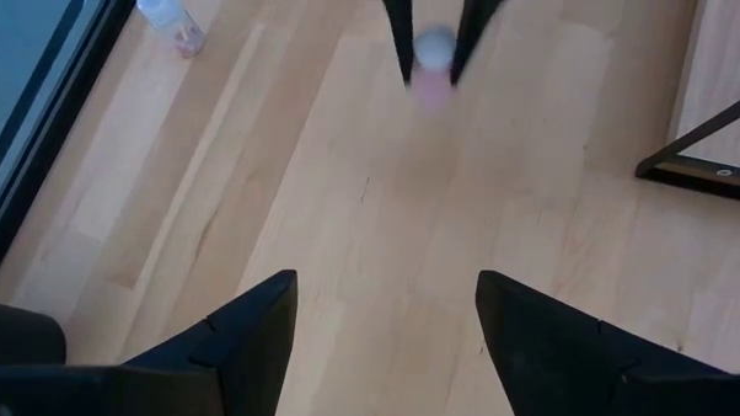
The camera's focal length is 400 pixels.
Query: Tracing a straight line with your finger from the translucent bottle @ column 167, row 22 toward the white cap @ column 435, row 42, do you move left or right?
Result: right
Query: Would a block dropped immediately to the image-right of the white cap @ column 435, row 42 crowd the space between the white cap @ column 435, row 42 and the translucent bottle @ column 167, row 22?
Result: no
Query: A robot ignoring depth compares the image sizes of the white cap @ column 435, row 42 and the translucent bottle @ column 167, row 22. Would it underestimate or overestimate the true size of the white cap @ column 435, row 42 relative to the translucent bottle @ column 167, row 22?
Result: overestimate
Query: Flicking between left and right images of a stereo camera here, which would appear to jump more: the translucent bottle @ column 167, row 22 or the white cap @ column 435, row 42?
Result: the white cap
